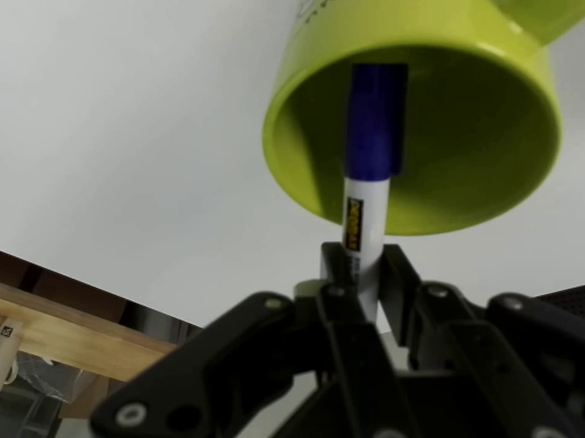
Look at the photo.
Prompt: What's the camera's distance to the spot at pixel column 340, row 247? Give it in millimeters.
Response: About 161 mm.

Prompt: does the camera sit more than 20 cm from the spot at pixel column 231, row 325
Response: nope

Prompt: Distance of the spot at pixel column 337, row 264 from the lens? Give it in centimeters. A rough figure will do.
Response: That's 15 cm.

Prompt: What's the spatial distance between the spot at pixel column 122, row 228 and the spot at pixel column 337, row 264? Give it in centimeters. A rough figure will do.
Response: About 32 cm, straight-line.

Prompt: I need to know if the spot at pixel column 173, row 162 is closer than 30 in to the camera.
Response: yep

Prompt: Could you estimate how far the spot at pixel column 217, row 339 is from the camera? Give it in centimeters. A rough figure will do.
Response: 10 cm from the camera.

